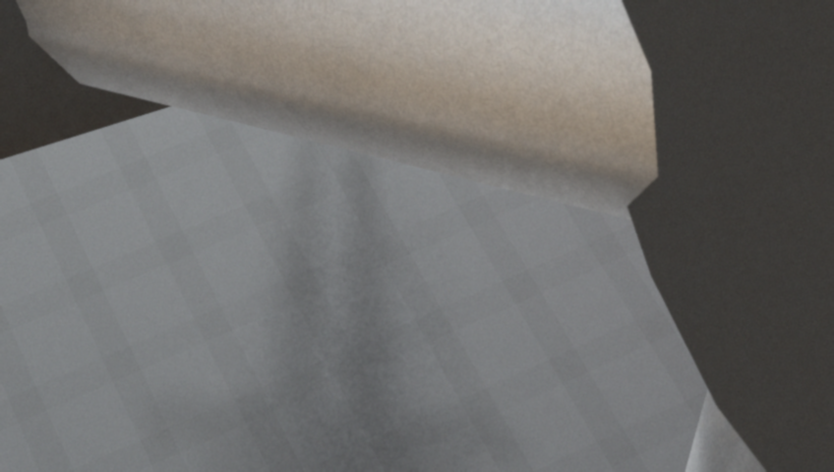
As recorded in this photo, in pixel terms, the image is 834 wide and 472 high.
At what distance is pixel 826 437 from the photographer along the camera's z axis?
243mm

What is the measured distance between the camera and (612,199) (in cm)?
29.2

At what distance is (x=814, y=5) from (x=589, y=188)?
9.1cm

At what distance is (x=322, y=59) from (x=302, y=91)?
12 mm

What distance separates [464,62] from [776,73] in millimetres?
78

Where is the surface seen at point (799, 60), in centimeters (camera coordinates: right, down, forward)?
(4.2, -1.9, 21.4)

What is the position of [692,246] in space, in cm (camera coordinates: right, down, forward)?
(3.8, 0.1, 26.8)

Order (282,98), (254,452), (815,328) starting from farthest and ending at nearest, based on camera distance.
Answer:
(254,452) → (282,98) → (815,328)

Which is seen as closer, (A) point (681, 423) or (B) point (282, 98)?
(B) point (282, 98)

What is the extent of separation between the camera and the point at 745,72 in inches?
9.04

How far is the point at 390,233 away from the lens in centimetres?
71.0

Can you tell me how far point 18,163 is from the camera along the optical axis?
2.374 ft

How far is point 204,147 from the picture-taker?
2.387ft

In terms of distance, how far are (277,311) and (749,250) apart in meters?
0.46

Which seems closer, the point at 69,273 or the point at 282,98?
the point at 282,98

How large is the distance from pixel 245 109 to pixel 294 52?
0.04 meters

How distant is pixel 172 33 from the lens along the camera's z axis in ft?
1.15

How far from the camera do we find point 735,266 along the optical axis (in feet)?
0.84

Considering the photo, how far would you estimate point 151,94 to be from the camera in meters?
0.38

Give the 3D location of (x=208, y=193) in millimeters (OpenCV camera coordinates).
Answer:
(-77, -16, 718)

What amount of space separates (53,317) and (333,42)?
400 mm

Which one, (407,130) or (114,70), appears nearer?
(407,130)

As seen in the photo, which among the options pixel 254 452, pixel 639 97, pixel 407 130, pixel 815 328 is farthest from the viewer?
pixel 254 452
